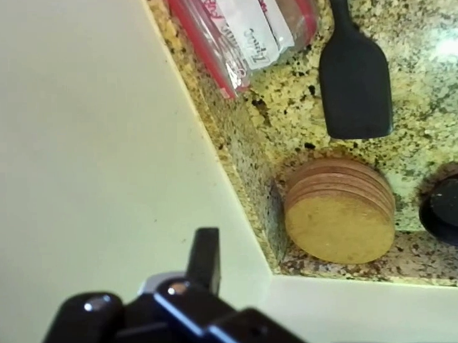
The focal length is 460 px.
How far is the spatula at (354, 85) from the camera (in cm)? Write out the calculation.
True span ≈ 17.9 cm
Edges: (348, 8), (359, 138)
Span in pixels = √((359 - 348)² + (138 - 8)²) = 130 px
Distance = focal length × true span / span in pixels = 460 × 17.9 / 130 = 63.3 cm
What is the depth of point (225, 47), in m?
0.55
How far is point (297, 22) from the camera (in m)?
0.55
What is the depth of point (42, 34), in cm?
39.2
